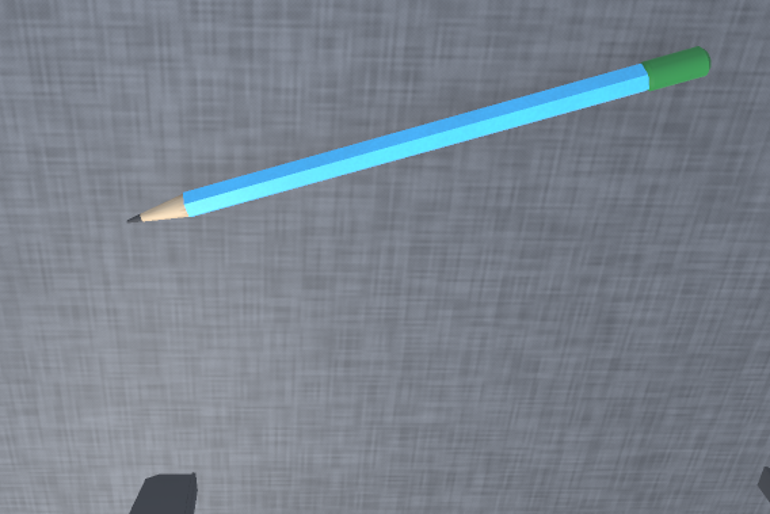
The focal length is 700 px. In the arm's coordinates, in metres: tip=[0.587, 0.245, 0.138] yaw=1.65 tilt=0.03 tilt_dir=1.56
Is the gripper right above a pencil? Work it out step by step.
Pencil: pixel (438, 134)
Going straight down, the gripper lands at: (399, 237)
Offset right in the image ≈ 0.007 m
Offset up in the image ≈ 0.032 m
Image right, in the arm's axes = (cos(yaw), sin(yaw)) = (cos(1.65), sin(1.65)) = (-0.079, 0.997)
Image up, in the arm's axes = (-sin(yaw), cos(yaw)) = (-0.997, -0.079)
Move = offset right · image right + offset up · image up = 0.007 · (-0.079, 0.997) + 0.032 · (-0.997, -0.079) = (-0.032, 0.004) m
Target = tip + move = (0.587, 0.245) + (-0.032, 0.004) = (0.555, 0.249) m
Distance to move = √((-0.032)² + 0.004²) = 0.032 m
Lined up (within 0.02 m)? 0.032 ≥ 0.02, so no
